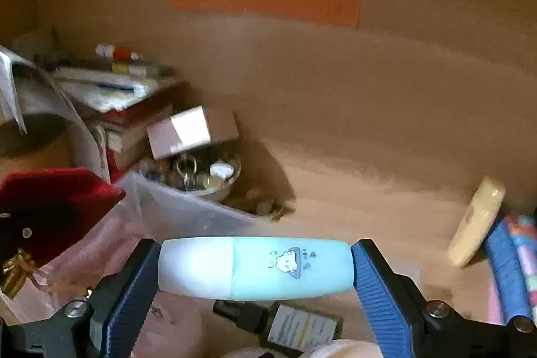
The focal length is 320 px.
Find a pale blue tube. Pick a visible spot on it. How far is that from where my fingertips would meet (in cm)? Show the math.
Where the fingertips would meet: at (257, 253), depth ≈ 12.9 cm
Pale blue tube: at (255, 267), depth ≈ 10.7 cm
Forward = object depth - fingertip depth = 10.7 - 12.9 = -2.2 cm
Right of the fingertips ≈ -0.1 cm
Down from the fingertips ≈ -0.1 cm
Straight-line distance = sqrt(forward^2 + right^2 + down^2) = sqrt((-2.2)^2 + (-0.1)^2 + (-0.1)^2) = 2.2 cm
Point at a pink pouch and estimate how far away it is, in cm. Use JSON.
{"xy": [169, 344], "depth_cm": 17.8}
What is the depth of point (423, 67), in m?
0.267
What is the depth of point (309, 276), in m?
0.105
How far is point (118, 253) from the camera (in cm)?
23.1
